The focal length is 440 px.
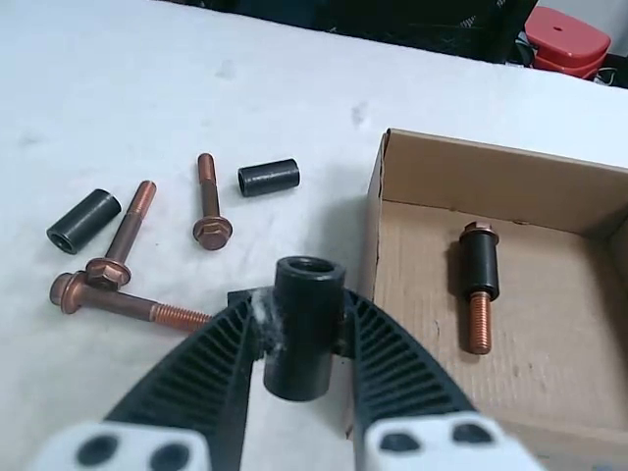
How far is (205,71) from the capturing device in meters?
0.371

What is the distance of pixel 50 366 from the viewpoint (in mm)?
190

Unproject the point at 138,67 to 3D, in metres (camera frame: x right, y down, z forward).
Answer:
(-0.151, -0.139, 0.365)

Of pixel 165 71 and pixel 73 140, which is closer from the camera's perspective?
pixel 73 140

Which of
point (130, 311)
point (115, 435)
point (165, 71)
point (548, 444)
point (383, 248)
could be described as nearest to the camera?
point (115, 435)

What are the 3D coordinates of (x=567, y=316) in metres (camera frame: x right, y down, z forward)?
(0.133, 0.044, 0.241)

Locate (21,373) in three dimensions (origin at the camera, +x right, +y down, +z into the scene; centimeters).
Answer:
(-12.7, 5.8, 18.7)

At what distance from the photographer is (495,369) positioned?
0.214 meters

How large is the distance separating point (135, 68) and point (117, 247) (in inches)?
8.07

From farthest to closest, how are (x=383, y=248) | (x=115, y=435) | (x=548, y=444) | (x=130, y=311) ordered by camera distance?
1. (x=383, y=248)
2. (x=130, y=311)
3. (x=548, y=444)
4. (x=115, y=435)

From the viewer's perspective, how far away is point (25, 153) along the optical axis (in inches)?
11.02

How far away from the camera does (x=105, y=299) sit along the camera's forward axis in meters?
0.203

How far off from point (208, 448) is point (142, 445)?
0.011 metres

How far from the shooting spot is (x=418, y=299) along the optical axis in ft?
0.769

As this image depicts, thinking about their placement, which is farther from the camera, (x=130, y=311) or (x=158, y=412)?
(x=130, y=311)

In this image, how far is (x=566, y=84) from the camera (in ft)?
1.371

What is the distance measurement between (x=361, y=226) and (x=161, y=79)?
212 mm

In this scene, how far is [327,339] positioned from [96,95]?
0.982 feet

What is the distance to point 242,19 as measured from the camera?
442 mm

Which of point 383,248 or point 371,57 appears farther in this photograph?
point 371,57

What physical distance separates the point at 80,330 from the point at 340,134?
0.699 ft

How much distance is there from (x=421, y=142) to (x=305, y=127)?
0.116 meters

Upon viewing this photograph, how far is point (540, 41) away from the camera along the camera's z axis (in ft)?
3.939
